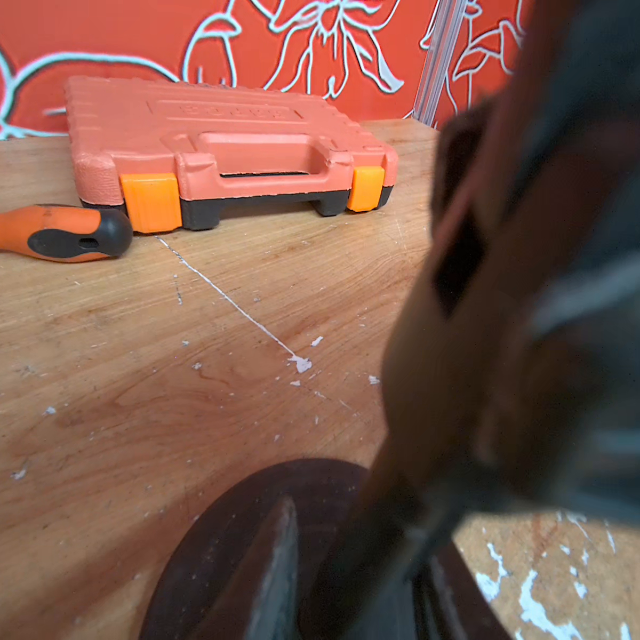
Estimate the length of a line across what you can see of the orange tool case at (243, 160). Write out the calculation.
Physical size: about 26.1 cm
Edge pixels: (72, 152), (397, 168)
Size in the image = sqrt((397 - 72)^2 + (168 - 152)^2) = 325 px
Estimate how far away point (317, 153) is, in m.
0.328
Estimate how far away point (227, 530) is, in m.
0.141
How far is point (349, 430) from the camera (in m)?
0.189
